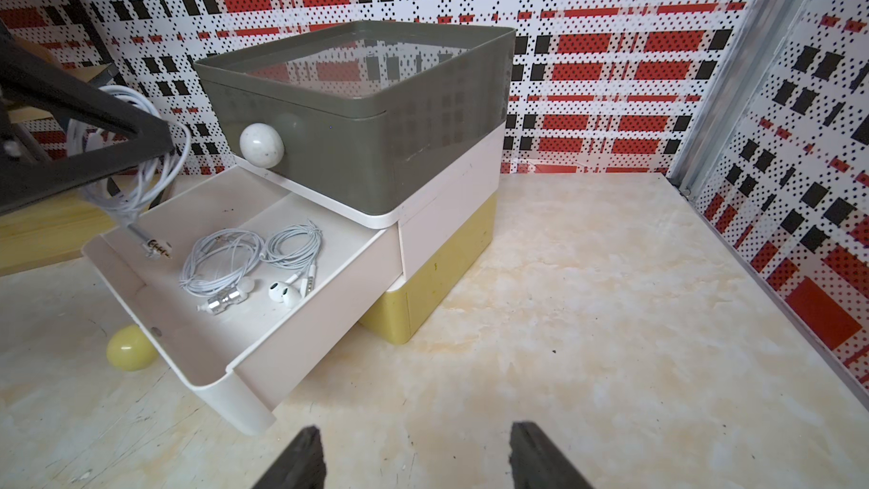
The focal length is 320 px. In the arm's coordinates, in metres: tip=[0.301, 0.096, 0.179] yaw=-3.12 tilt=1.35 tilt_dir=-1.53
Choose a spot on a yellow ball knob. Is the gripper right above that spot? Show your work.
Yellow ball knob: at (130, 350)
Where the gripper would land: below the picture
Offset right in the picture ≈ -0.189 m
Offset up in the picture ≈ 0.085 m
Picture right, in the arm's axes = (cos(yaw), sin(yaw)) = (cos(-3.12), sin(-3.12)) = (-1.000, -0.022)
Picture up, in the arm's axes = (-sin(yaw), cos(yaw)) = (0.022, -1.000)
Move = offset right * picture right + offset up * picture up = -0.189 * (-1.000, -0.022) + 0.085 * (0.022, -1.000) = (0.191, -0.081) m
Goal = tip + move = (0.301, 0.096) + (0.191, -0.081) = (0.492, 0.015) m
Distance to move = sqrt(0.191^2 + (-0.081)^2) = 0.207 m
Lined up (within 0.02 m)? 0.207 >= 0.02, so no
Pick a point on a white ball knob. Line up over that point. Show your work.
White ball knob: at (260, 139)
Where the gripper would land: below the picture
Offset right in the picture ≈ -0.107 m
Offset up in the picture ≈ 0.182 m
Picture right, in the arm's axes = (cos(yaw), sin(yaw)) = (cos(-3.12), sin(-3.12)) = (-1.000, -0.022)
Picture up, in the arm's axes = (-sin(yaw), cos(yaw)) = (0.022, -1.000)
Move = offset right * picture right + offset up * picture up = -0.107 * (-1.000, -0.022) + 0.182 * (0.022, -1.000) = (0.111, -0.180) m
Goal = tip + move = (0.301, 0.096) + (0.111, -0.180) = (0.412, -0.084) m
Distance to move = sqrt(0.111^2 + (-0.180)^2) = 0.211 m
Lined up already (within 0.02 m)? 0.211 >= 0.02, so no
